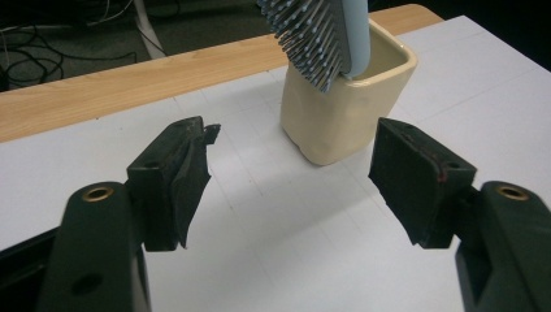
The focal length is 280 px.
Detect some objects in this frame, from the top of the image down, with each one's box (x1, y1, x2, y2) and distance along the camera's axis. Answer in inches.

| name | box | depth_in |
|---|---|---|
| beige ceramic cup | [281, 21, 417, 165] | 9.0 |
| black cable | [0, 26, 138, 87] | 49.5 |

